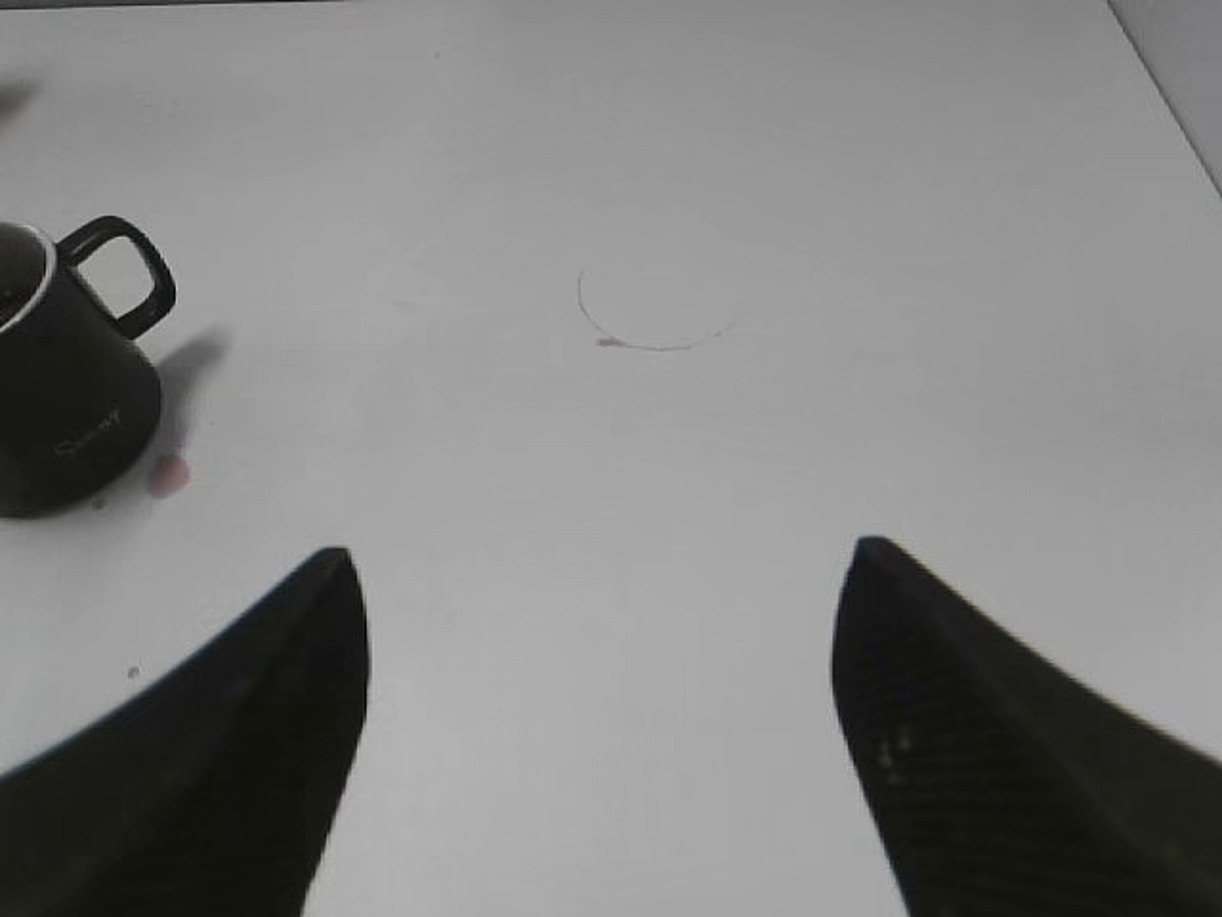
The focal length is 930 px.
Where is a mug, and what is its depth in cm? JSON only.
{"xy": [67, 390], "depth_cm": 35.1}
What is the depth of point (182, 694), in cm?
8.4
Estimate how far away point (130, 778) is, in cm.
7.1
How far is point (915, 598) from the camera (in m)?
0.101
